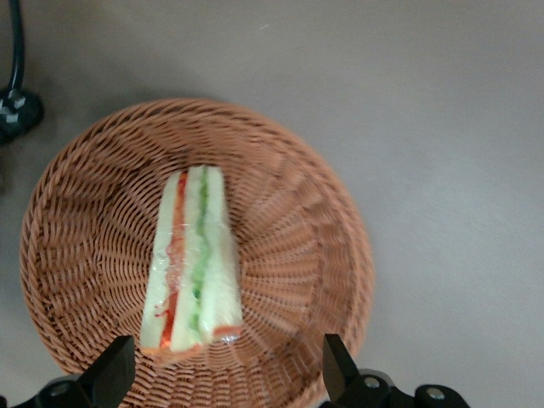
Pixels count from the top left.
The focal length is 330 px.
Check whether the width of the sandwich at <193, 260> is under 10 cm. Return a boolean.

True

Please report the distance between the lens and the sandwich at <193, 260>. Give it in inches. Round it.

That's 9 in.

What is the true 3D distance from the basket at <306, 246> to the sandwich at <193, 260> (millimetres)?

Straight line: 107 mm.

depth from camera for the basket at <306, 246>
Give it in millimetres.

The basket at <306, 246> sits about 298 mm away.

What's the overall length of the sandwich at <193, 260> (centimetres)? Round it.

It comes to about 14 cm.

